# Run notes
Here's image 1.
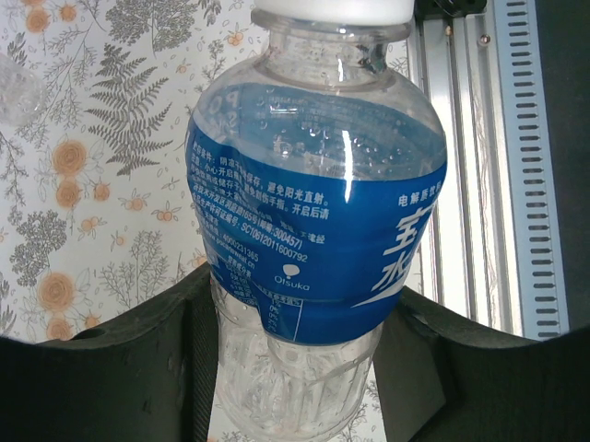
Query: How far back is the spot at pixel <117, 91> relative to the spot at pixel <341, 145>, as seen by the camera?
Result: 0.332 m
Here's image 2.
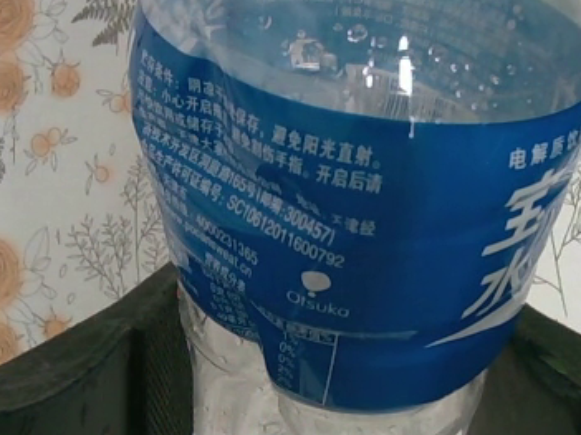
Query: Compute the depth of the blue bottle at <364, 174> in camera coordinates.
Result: 0.068 m
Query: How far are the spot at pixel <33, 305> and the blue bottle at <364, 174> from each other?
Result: 0.338 m
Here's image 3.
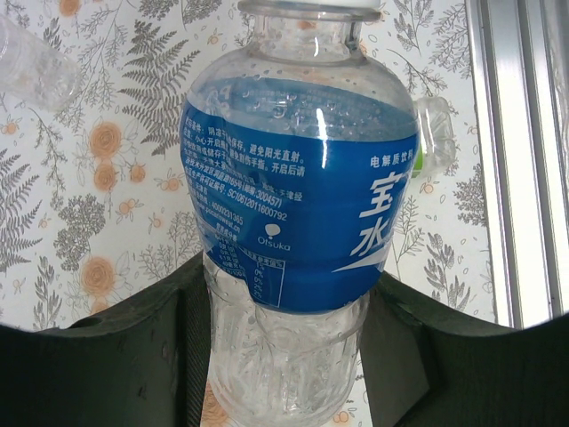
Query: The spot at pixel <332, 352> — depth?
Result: 0.106 m
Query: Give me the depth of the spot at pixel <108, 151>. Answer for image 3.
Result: 0.376 m
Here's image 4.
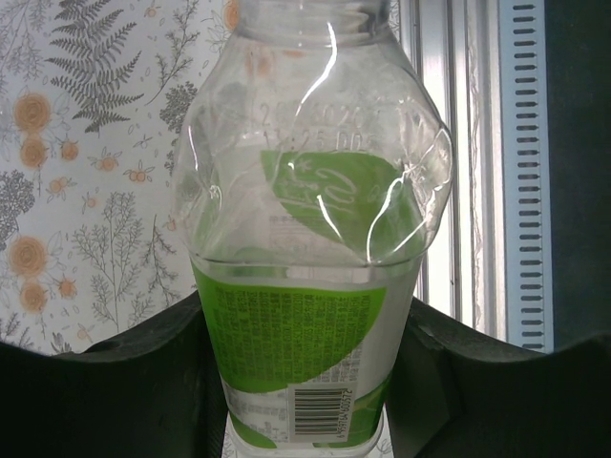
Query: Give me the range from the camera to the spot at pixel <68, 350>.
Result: 0.375 m
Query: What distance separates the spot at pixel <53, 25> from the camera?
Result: 0.378 m
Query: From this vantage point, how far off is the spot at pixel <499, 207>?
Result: 0.340 m
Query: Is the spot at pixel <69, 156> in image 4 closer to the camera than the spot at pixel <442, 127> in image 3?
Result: no
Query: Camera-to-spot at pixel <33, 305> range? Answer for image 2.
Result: 0.367 m
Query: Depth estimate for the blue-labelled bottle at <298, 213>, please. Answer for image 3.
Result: 0.071 m
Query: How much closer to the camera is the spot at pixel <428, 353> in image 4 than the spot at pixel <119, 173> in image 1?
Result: 0.316 m
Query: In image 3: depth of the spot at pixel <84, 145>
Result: 0.383 m
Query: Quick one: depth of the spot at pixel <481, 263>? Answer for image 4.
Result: 0.341 m
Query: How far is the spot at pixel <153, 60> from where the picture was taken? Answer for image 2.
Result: 0.079 m
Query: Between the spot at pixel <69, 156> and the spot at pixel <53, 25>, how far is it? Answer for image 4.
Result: 0.136 m
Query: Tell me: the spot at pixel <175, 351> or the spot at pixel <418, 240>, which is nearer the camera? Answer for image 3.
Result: the spot at pixel <175, 351>
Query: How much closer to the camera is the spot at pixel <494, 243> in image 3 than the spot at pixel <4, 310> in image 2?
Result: 0.080 m
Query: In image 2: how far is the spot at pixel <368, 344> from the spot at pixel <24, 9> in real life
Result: 0.356 m
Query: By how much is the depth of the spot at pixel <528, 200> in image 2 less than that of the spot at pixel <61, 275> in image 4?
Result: 0.302 m
